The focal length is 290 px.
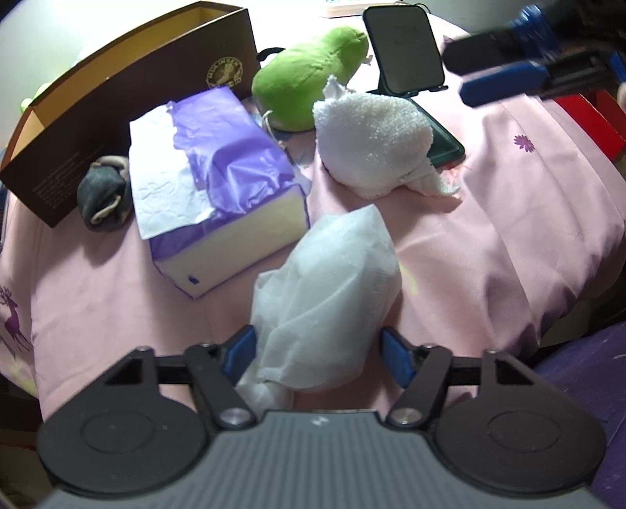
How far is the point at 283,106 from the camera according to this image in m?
0.225

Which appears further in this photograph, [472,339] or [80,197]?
[80,197]

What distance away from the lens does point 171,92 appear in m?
0.230

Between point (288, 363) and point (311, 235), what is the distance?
65 millimetres

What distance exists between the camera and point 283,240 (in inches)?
7.85

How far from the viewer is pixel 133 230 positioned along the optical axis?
0.738 feet

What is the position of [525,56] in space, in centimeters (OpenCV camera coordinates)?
(8.1, -8.1, 7.3)

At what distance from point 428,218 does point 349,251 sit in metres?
0.102

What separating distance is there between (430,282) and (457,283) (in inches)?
0.75

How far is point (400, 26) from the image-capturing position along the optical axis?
182 millimetres

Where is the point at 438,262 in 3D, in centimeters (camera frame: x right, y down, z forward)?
(8.1, 0.1, 19.2)

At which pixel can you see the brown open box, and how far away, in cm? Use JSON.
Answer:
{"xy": [129, 90], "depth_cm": 19.5}

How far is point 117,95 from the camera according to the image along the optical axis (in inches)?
7.42

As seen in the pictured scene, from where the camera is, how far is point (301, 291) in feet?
0.448

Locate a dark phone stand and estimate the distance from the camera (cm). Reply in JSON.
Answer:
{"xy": [407, 51], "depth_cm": 19.5}

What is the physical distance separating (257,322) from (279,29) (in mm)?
525

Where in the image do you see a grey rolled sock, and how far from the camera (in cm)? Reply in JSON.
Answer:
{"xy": [102, 192], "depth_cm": 19.5}

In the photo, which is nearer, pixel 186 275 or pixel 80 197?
pixel 186 275

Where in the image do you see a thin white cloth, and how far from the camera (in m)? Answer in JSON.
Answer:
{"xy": [325, 302], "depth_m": 0.131}

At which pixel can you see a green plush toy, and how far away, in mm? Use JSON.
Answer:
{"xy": [309, 74], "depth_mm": 212}

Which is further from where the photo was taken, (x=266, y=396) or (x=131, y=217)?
(x=131, y=217)

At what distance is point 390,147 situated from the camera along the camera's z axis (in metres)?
0.180

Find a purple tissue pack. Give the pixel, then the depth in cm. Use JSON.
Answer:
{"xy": [211, 172], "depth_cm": 16.0}
